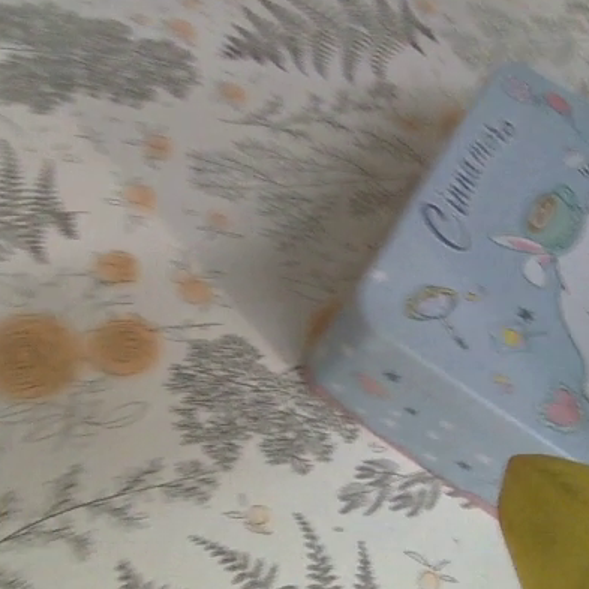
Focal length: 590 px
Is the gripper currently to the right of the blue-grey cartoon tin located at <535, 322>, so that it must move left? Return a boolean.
false
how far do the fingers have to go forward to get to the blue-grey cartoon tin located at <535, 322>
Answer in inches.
4.4 in
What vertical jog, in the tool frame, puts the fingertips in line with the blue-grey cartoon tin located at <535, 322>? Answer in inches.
down by 1.3 in
